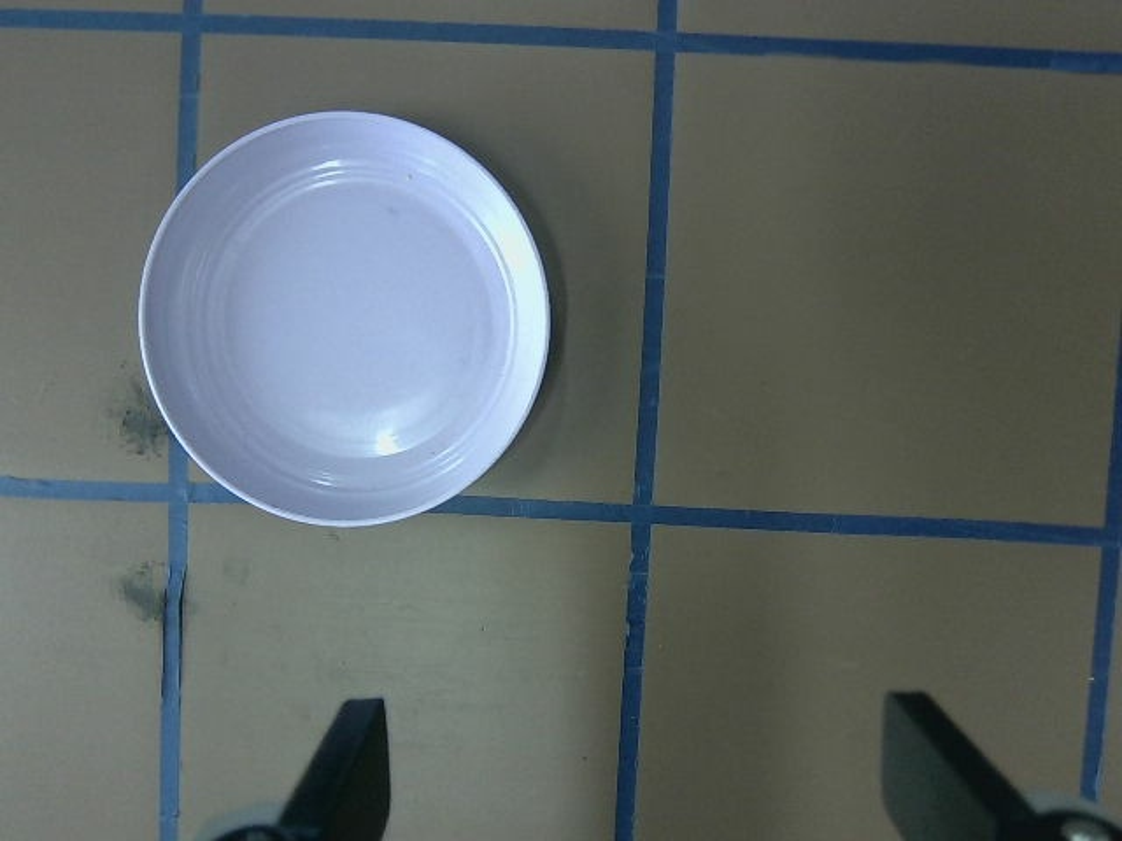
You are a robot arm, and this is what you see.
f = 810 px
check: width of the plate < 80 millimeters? no
